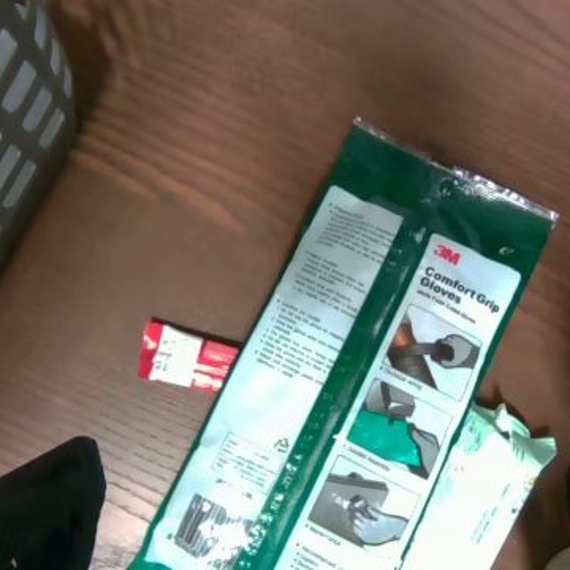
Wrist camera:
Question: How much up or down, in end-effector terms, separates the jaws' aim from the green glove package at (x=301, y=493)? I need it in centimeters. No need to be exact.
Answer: down by 16

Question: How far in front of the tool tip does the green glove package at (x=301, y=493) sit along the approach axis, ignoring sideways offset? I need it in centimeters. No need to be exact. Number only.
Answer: 13

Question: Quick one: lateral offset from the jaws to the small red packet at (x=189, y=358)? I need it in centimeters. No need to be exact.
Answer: left by 8

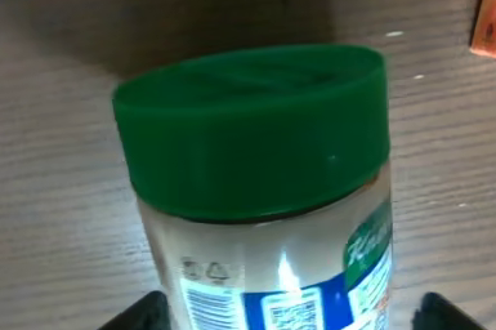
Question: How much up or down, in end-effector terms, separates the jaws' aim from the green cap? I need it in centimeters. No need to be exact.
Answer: up by 5

